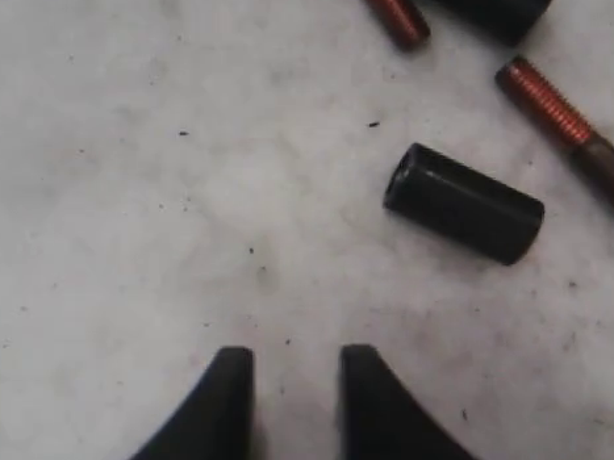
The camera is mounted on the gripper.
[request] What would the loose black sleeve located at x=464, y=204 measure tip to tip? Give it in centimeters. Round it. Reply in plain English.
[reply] Maybe 4 cm.
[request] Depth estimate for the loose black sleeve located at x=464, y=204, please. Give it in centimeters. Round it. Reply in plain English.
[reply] 15 cm or so.
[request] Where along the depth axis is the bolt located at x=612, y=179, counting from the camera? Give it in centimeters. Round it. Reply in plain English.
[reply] Estimated at 16 cm.
